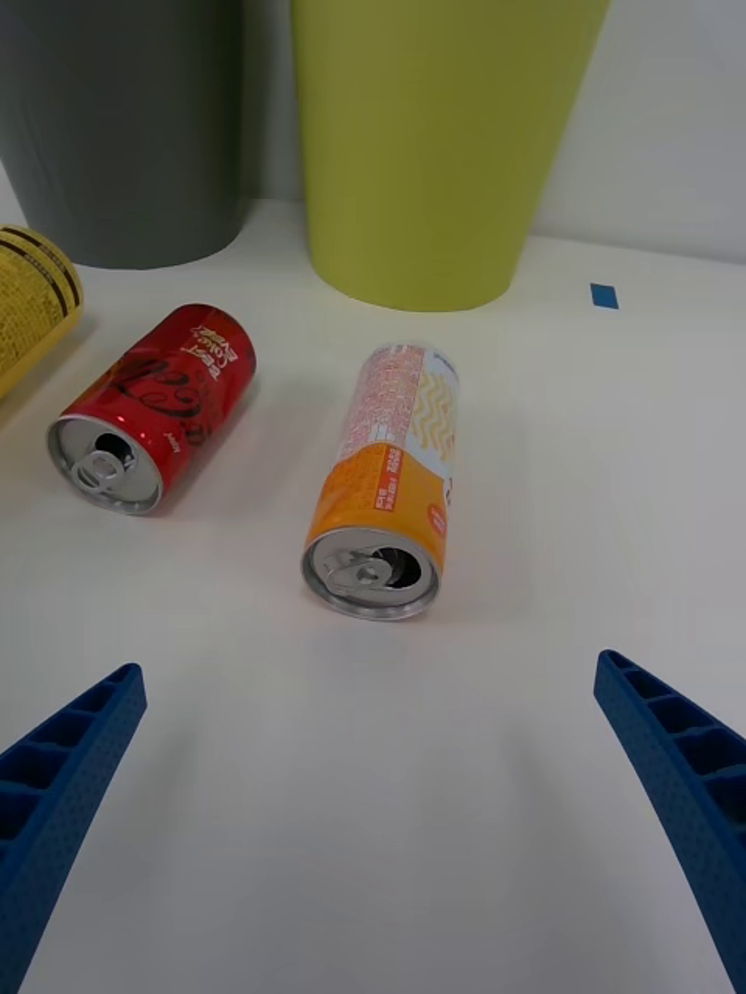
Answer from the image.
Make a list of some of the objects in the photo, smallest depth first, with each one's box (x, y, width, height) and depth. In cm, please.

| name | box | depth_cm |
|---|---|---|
| orange and white can | [302, 343, 156, 277] | 21.5 |
| red soda can | [48, 304, 208, 210] | 24.1 |
| yellow-green bin | [292, 0, 316, 311] | 33.4 |
| dark gray bin | [0, 0, 242, 269] | 35.7 |

